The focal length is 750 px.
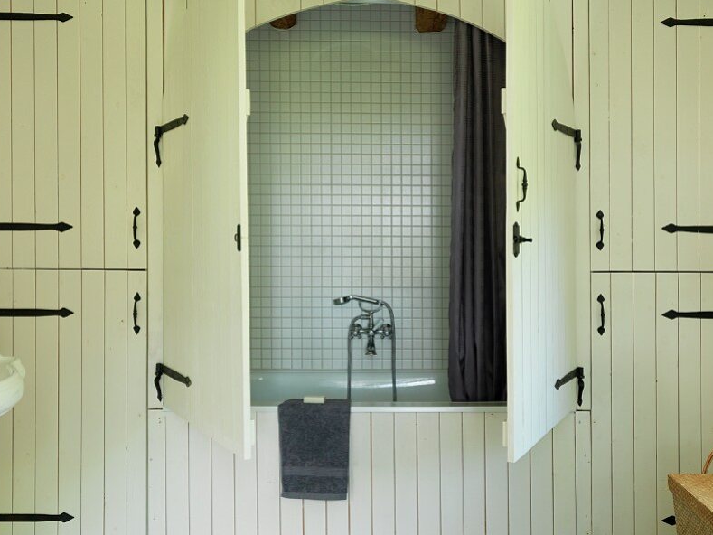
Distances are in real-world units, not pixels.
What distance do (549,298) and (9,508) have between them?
2.12m

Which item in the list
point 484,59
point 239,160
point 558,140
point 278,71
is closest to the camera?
point 239,160

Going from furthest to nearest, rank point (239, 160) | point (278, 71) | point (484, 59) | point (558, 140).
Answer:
point (278, 71) > point (484, 59) > point (558, 140) > point (239, 160)

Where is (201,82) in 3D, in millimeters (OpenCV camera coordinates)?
(-499, -597, 2400)

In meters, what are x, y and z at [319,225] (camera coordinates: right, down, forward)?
(-0.19, -0.21, 3.80)

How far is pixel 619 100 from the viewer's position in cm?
278

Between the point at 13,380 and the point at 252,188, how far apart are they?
2011 mm

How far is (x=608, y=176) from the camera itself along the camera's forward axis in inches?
110

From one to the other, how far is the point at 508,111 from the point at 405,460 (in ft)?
4.48

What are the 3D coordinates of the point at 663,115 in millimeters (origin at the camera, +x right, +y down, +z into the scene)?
(1145, -568, 2779)

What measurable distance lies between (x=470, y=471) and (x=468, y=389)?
0.33 metres

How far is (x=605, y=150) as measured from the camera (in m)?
2.78

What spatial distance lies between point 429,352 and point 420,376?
0.13 metres

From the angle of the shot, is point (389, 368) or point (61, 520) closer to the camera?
point (61, 520)

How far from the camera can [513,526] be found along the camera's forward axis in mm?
2825

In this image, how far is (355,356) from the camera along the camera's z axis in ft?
12.5

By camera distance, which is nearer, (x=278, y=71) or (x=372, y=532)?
(x=372, y=532)

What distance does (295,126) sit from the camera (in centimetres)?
375

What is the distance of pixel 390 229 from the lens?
380 cm

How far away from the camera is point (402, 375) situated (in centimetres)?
376

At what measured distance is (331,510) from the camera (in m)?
2.81

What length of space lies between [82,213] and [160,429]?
2.81 ft

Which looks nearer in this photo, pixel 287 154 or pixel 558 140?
pixel 558 140
